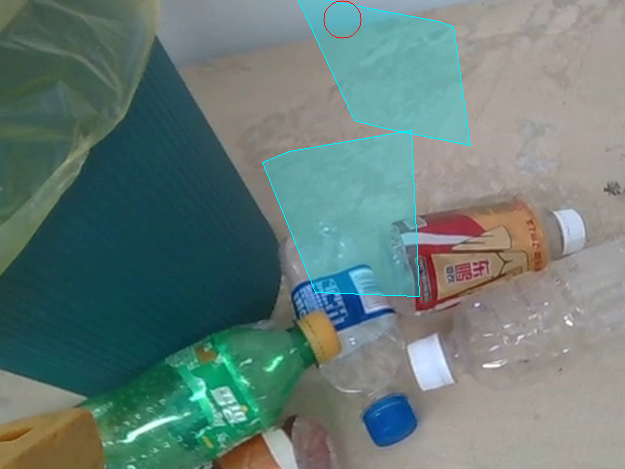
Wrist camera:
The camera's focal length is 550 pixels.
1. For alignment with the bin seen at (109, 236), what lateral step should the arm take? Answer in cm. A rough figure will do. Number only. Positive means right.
-13
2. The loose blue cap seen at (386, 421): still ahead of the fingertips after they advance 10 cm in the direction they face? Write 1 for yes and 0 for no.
1
